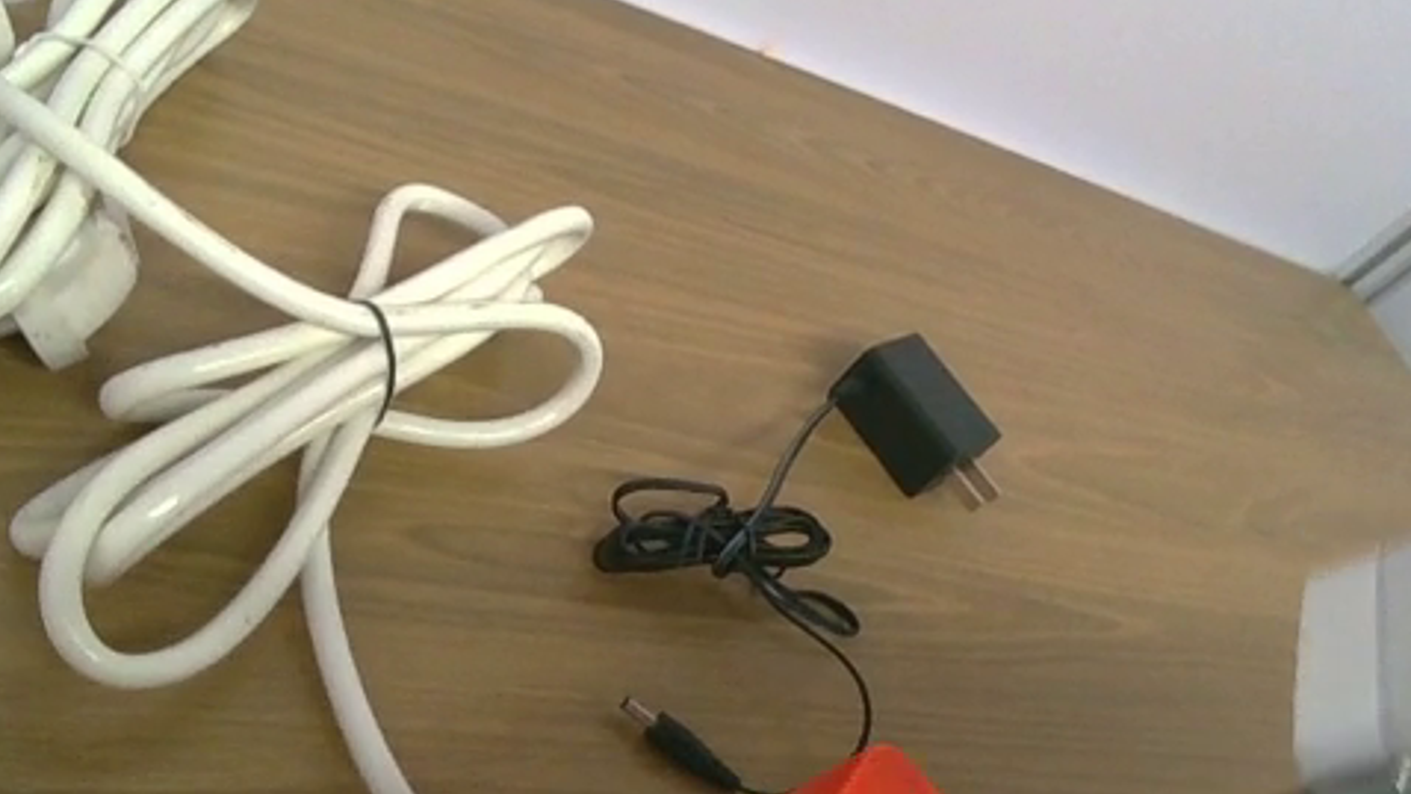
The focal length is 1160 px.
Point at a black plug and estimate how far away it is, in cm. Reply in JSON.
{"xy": [898, 397], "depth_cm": 38.8}
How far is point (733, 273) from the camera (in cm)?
42.4
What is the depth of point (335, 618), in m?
0.252
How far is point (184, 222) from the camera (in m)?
0.242
